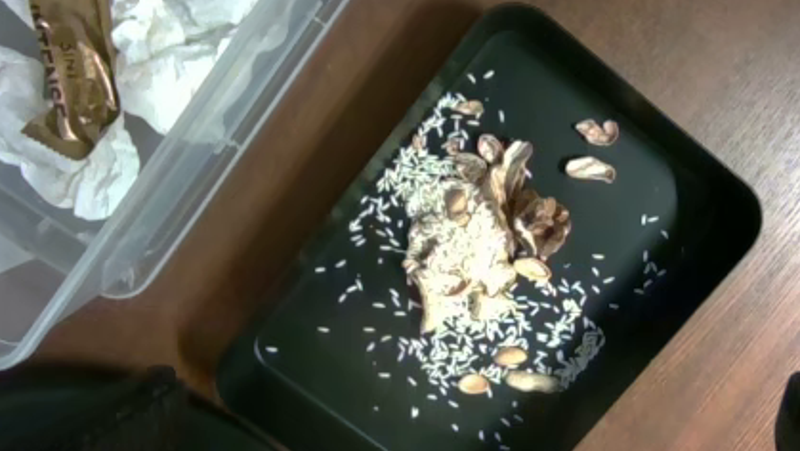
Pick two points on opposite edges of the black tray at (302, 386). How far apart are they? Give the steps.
Actual size ≈ 19.6 cm
Edges: (354, 185), (618, 396)
Apparent size = √((618 - 354)² + (396 - 185)²) = 338 px
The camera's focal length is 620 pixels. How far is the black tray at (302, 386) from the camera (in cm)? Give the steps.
Depth = focal length × actual size / apparent size = 620 × 19.6 / 338 = 36.0 cm
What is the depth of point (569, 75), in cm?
34.8
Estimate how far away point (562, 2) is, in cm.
34.9
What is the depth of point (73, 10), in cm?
29.9
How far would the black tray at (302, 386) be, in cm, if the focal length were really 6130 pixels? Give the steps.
Depth = focal length × actual size / apparent size = 6130 × 19.6 / 338 = 355.5 cm
